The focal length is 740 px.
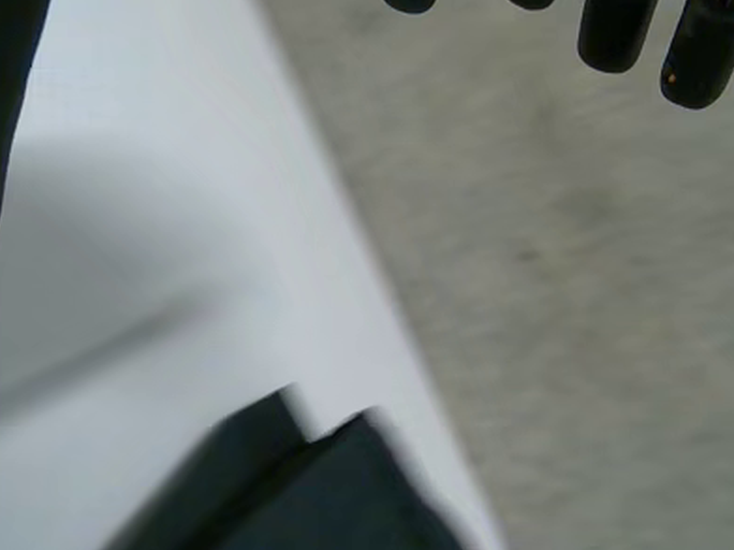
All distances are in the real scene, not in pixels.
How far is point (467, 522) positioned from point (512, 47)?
33.6cm

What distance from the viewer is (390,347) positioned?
521mm

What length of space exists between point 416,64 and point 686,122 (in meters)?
0.186

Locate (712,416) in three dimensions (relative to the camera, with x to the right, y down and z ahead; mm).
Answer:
(247, 101, 520)

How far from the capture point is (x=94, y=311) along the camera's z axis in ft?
0.851

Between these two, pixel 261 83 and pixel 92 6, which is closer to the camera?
pixel 92 6

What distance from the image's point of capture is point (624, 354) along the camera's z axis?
0.527 meters

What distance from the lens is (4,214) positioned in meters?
0.239

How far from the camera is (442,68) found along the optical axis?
0.516 m

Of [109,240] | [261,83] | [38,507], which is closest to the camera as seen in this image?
[38,507]

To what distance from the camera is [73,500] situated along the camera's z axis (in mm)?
220

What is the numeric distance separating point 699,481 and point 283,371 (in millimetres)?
347

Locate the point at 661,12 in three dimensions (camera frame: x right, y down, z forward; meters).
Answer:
(0.191, -0.170, 0.469)

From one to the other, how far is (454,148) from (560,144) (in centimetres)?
7.4

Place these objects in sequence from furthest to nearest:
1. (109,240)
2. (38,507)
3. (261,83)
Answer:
(261,83)
(109,240)
(38,507)

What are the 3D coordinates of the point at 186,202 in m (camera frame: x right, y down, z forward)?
(-0.083, -0.033, 0.343)

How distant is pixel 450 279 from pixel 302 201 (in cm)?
13.8

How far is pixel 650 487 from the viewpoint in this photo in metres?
0.544

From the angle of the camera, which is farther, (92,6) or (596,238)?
(596,238)

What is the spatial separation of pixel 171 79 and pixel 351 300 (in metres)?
0.183

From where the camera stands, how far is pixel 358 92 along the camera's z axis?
0.536 m

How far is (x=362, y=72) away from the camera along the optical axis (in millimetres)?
532

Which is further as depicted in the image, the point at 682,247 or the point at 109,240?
the point at 682,247
